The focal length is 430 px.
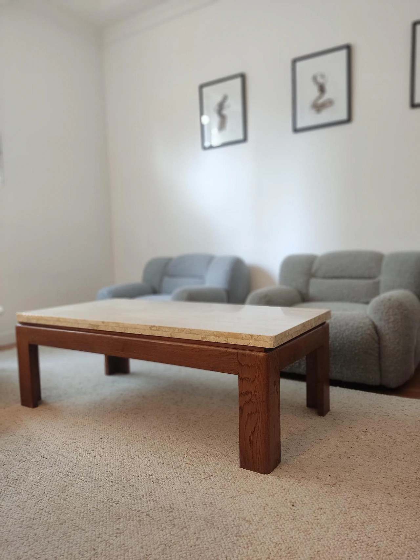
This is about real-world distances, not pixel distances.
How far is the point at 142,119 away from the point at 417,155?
267 cm

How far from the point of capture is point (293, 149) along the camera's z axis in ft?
11.2

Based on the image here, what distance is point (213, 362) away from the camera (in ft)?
4.89

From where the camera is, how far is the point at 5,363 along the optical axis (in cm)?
294

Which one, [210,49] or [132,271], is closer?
[210,49]

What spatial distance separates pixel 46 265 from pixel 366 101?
304 centimetres

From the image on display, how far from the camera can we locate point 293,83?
11.0ft

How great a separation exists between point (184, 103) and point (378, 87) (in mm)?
1776

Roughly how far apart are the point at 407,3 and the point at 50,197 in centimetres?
324

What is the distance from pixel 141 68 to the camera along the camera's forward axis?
4.29 meters

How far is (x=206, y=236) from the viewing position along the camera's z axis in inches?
157

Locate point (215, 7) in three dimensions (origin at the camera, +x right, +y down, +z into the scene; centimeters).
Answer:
(4, -236, 371)

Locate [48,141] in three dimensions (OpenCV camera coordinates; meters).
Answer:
(-1.52, -1.31, 4.04)

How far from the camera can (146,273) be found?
3.92 m

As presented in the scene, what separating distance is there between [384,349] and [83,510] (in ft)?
5.00

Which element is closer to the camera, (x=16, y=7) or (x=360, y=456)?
(x=360, y=456)

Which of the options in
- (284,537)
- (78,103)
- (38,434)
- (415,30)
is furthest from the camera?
(78,103)

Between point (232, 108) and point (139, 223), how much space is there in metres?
1.50

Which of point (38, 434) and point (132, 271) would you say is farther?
point (132, 271)

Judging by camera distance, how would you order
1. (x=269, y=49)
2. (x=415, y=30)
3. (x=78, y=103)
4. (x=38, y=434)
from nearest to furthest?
(x=38, y=434) < (x=415, y=30) < (x=269, y=49) < (x=78, y=103)

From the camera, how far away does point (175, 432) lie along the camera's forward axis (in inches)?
67.7

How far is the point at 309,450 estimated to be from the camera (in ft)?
5.02

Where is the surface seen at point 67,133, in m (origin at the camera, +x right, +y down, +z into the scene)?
(-1.40, -1.45, 4.22)
